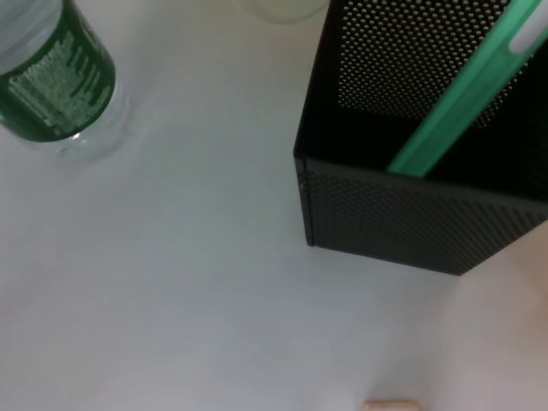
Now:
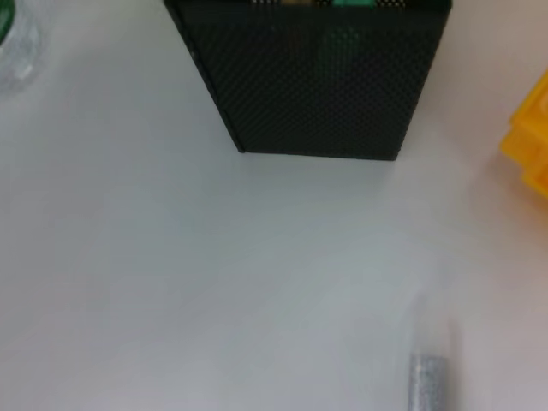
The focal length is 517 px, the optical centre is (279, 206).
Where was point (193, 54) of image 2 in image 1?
[302, 187]
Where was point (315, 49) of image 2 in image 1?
[423, 204]
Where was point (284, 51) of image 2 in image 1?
[392, 200]
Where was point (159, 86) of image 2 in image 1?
[238, 168]
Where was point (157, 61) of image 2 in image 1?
[239, 143]
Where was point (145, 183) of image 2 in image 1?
[215, 263]
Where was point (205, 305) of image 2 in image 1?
[261, 396]
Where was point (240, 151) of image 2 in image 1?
[309, 244]
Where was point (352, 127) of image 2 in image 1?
[430, 250]
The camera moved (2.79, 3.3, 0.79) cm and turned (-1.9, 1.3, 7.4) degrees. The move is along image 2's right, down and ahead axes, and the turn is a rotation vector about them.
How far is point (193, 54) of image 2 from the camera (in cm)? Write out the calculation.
Same point in image 1: (302, 187)
Lens distortion: small
Without the rotation = (302, 187) rotated by (1.9, -1.3, -7.4) degrees = (287, 168)
Shift in y = 168 - 54 = 114 px
Pixels from centre = 168 - 206 = -38 px
Depth = (focal length × move down - pixels from centre × move ahead) / shift = (517 × 3.3 - (-38) × 0.79) / 114 = (1706.1 - (-30.02)) / 114 = 1736.12 / 114 = 15.2 cm
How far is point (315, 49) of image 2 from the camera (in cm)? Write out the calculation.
Same point in image 1: (423, 204)
Lens distortion: small
Without the rotation = (423, 204) rotated by (1.9, -1.3, -7.4) degrees = (408, 169)
Shift in y = 169 - 49 = 120 px
Pixels from centre = 169 - 206 = -37 px
Depth = (focal length × move down - pixels from centre × move ahead) / shift = (517 × 3.3 - (-37) × 0.79) / 120 = (1706.1 - (-29.23)) / 120 = 1735.33 / 120 = 14.5 cm
